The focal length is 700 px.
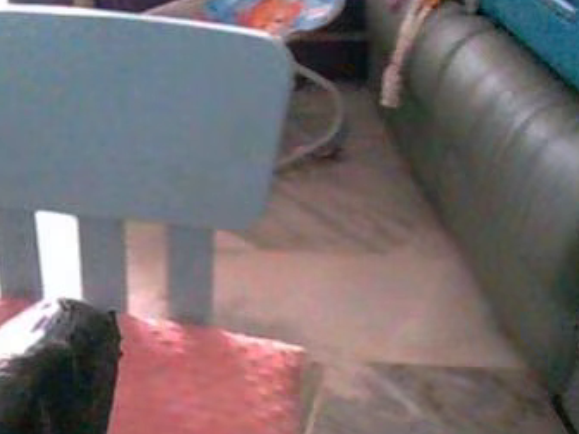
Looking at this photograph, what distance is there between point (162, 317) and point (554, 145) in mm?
550

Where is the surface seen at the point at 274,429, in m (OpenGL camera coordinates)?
(-0.012, -0.180, -0.584)

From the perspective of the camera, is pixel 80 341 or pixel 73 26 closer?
pixel 80 341

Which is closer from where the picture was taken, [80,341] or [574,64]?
[80,341]

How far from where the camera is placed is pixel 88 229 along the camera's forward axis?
0.674 meters

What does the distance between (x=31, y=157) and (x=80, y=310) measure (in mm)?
590

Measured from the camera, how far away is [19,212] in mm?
675

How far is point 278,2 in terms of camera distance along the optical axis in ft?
5.507

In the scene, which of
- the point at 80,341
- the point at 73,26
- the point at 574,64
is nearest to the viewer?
the point at 80,341

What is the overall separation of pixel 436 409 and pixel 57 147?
0.684 meters

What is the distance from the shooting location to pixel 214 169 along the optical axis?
627 mm

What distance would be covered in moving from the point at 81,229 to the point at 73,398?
2.027 ft

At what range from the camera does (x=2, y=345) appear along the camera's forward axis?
7.9 cm

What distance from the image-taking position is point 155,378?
1.976ft

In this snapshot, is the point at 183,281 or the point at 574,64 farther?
the point at 574,64

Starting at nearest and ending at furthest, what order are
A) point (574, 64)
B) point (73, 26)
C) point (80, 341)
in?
point (80, 341), point (73, 26), point (574, 64)

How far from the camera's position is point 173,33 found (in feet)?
1.940

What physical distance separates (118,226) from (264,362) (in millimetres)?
189

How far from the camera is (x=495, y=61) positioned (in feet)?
3.704

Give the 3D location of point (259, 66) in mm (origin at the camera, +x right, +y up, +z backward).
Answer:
(-24, 122, -590)

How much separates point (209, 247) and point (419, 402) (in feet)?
1.760

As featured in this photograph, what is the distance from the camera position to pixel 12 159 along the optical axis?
64.6cm

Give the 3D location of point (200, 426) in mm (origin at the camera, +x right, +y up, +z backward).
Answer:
(-72, -172, -567)
